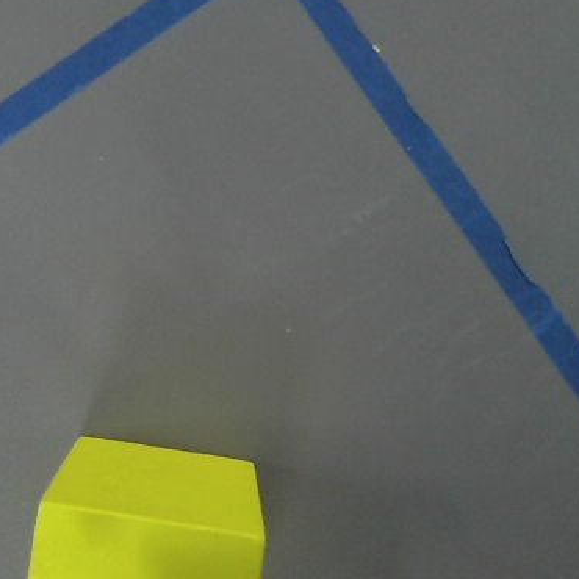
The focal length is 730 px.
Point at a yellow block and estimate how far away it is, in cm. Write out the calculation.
Pixel: (130, 509)
Opposite edges: (39, 507), (258, 507)
Apparent size = 258 - 39 = 219 px
Physical size ≈ 5.1 cm
Depth = focal length × physical size / apparent size = 730 × 5.1 / 219 = 17.0 cm
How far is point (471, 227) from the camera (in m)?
0.211
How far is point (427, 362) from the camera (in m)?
0.211
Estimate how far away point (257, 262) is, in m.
0.210
